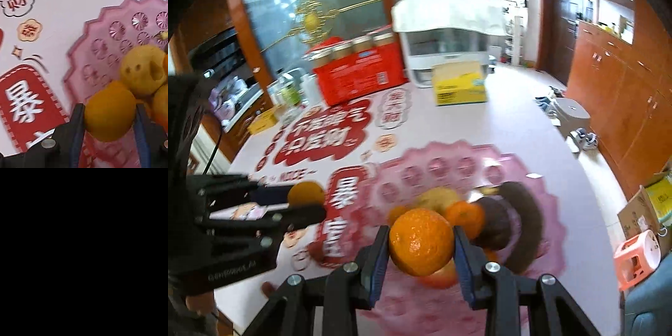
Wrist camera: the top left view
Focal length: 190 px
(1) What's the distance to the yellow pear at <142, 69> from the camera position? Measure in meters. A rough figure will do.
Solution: 0.22 m
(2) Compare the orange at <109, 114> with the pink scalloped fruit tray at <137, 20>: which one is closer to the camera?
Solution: the orange
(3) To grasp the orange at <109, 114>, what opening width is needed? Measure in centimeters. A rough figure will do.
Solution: 4 cm
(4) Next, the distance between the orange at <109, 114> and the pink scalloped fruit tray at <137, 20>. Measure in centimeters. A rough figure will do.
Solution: 21 cm
